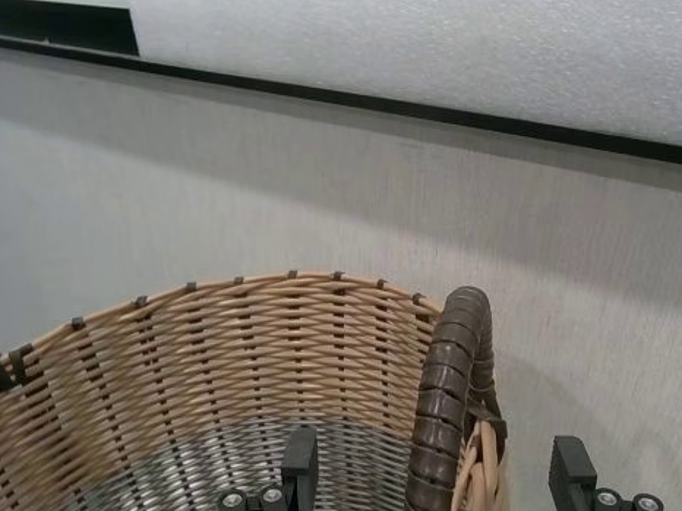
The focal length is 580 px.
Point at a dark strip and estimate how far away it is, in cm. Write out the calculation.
Position in the image: (43, 22)
Opposite edges: (30, 40), (35, 1)
Size in the image = √((35 - 30)² + (40 - 1)²) = 39 px
Real size ≈ 4.9 cm
Distance from the camera = focal length × real size / size in the image = 580 × 4.9 / 39 = 72.9 cm
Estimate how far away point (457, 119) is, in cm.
43.5
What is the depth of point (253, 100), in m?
0.574
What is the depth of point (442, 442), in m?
0.147
